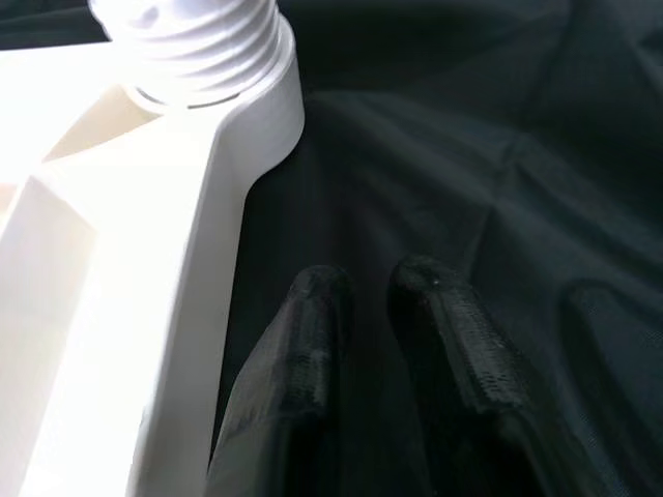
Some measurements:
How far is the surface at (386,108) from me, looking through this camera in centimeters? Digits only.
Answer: 20.3
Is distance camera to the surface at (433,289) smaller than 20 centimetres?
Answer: yep
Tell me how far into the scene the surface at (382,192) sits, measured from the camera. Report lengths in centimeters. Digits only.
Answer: 17.7
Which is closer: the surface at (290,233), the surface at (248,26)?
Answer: surface at (248,26)
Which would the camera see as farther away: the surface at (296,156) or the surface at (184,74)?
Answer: surface at (296,156)
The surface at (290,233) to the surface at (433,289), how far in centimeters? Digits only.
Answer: 10.4
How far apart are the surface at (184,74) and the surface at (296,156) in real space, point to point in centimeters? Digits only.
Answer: 6.5
